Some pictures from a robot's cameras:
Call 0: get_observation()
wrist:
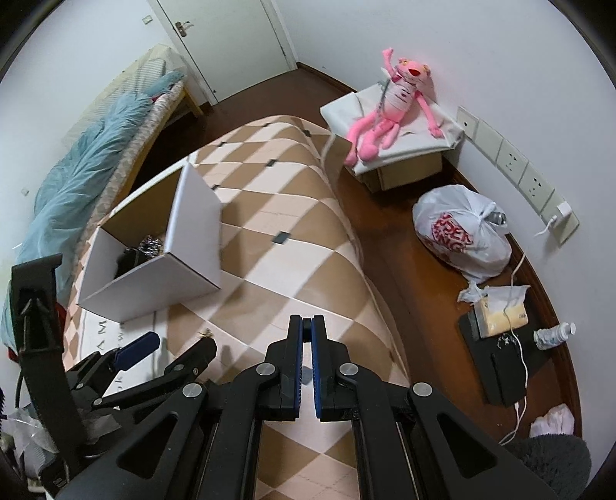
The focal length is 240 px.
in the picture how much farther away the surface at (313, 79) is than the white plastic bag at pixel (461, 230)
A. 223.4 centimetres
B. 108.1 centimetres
B
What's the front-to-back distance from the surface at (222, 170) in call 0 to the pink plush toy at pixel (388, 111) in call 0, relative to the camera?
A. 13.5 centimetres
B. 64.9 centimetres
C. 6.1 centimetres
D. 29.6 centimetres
D
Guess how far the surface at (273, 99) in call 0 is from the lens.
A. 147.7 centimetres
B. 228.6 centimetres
A
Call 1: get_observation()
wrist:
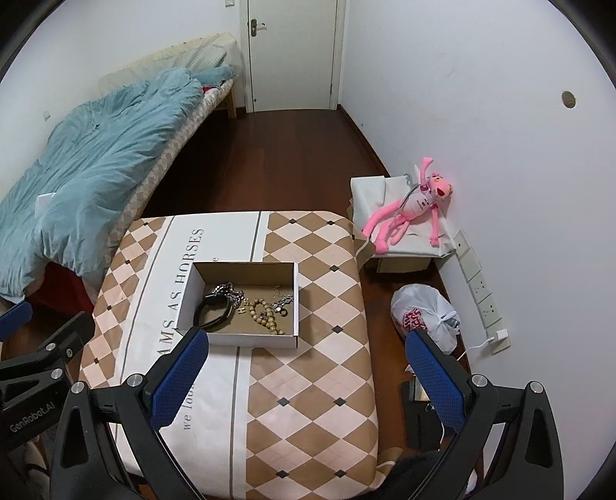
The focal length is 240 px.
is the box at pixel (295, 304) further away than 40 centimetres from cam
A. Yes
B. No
B
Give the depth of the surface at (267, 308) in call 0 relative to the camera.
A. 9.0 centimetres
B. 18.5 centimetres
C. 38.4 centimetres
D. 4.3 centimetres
B
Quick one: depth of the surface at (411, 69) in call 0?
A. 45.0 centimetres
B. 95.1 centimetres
A
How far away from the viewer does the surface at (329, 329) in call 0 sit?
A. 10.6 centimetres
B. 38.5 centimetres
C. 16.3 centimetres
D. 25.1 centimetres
C
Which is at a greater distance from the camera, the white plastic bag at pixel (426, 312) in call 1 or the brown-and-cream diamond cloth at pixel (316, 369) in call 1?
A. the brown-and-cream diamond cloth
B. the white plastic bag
B
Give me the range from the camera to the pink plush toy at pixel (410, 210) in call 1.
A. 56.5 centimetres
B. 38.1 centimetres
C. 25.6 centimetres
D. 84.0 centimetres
D
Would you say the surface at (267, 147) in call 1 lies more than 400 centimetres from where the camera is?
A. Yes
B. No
B
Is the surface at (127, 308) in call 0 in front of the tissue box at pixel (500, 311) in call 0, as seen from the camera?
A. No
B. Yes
B
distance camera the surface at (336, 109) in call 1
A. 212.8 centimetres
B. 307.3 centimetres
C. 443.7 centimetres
A
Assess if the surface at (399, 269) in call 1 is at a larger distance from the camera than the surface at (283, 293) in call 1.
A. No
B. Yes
B
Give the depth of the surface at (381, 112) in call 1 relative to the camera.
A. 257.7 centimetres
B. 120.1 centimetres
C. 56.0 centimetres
B
